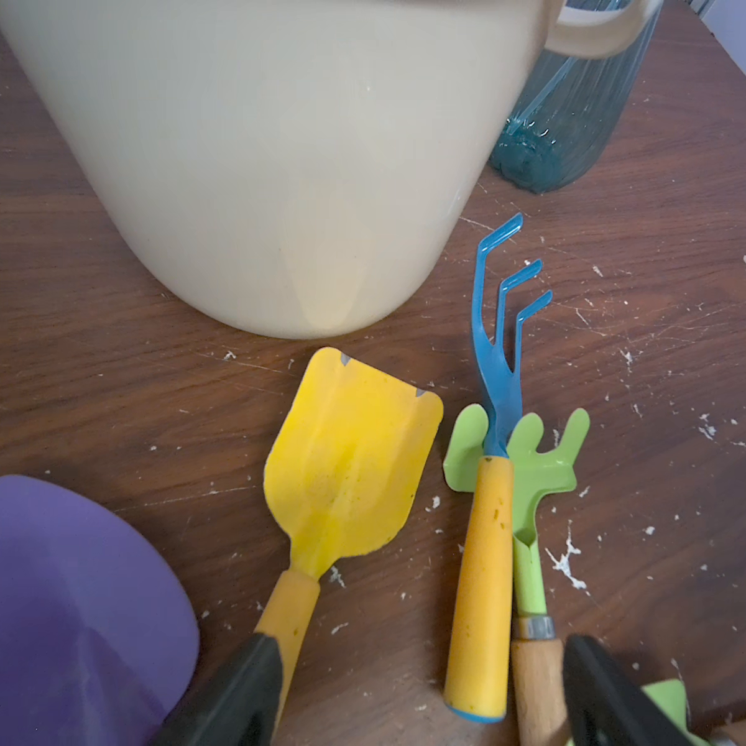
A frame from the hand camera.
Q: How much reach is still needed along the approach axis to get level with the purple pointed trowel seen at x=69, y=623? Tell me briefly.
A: Still 42 mm.
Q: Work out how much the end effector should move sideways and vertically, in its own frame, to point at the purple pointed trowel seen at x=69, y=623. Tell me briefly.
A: The gripper should go 130 mm left and 52 mm down.
